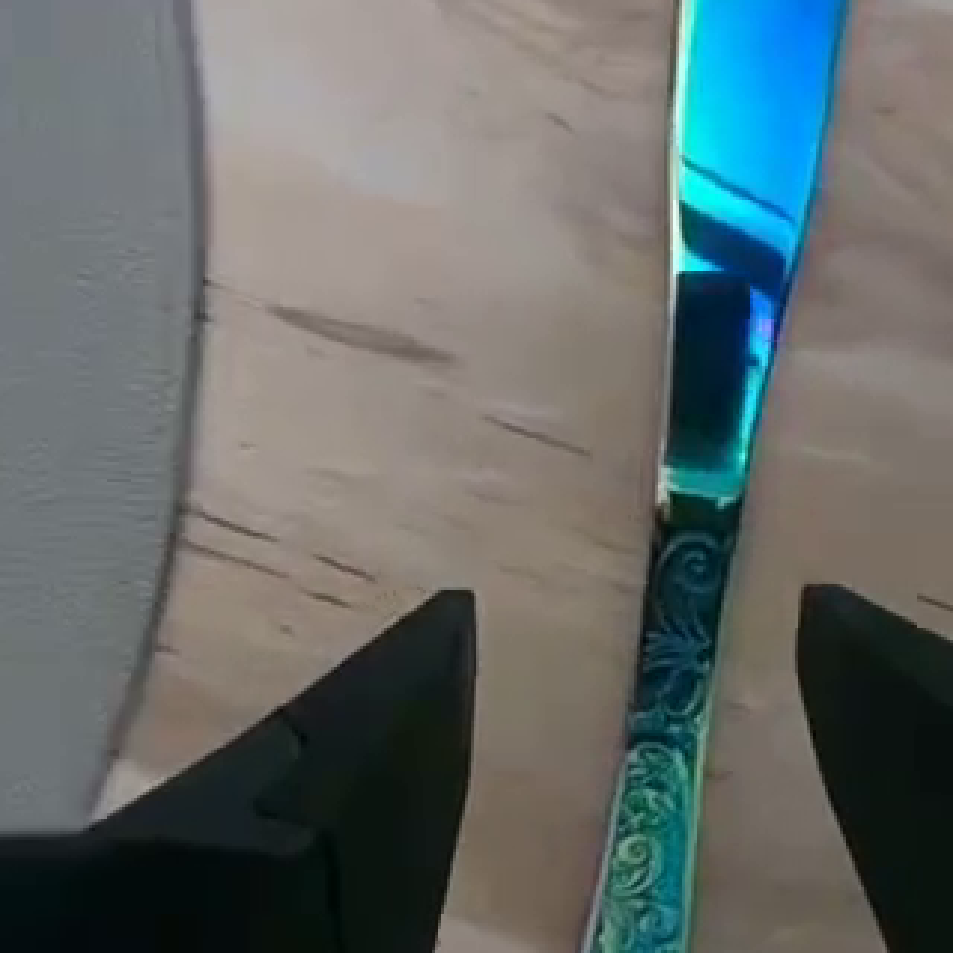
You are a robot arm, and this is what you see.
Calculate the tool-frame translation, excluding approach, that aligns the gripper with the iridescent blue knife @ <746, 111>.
1.5 centimeters right, 5.3 centimeters up
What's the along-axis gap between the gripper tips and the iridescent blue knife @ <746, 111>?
3.4 centimeters
